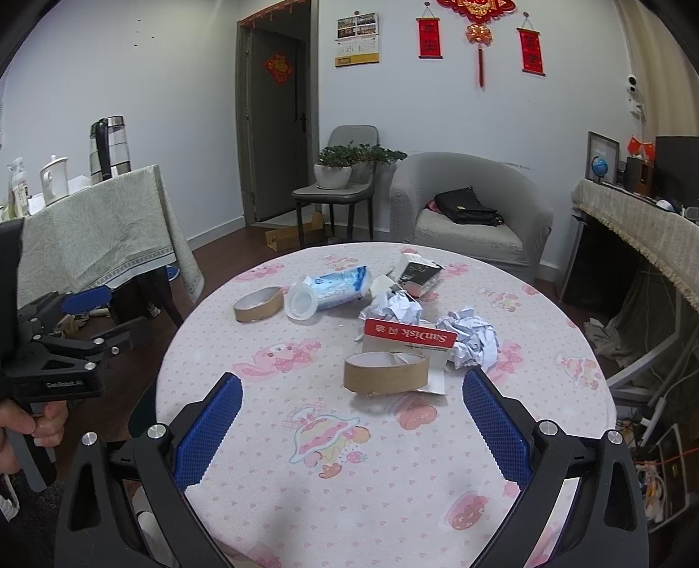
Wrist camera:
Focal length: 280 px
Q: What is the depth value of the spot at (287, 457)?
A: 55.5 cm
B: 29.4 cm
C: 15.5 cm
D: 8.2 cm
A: C
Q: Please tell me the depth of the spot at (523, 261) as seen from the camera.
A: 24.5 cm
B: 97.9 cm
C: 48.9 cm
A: B
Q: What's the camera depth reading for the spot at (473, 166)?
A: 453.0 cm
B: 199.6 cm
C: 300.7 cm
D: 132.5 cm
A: D
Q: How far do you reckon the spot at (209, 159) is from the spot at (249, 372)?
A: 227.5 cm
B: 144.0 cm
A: A
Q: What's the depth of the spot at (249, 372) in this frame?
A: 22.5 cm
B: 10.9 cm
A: A
